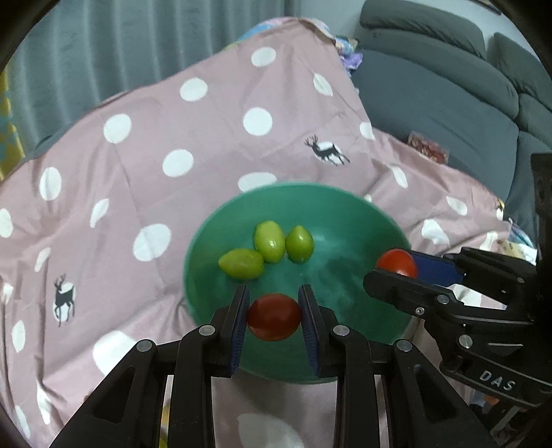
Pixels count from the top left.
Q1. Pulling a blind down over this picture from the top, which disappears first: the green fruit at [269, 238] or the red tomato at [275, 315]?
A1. the green fruit

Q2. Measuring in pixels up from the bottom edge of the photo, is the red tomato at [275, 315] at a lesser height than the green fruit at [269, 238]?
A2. yes

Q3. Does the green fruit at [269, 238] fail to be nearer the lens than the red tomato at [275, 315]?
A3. yes

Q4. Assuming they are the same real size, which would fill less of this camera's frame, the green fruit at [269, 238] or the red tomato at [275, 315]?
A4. the green fruit

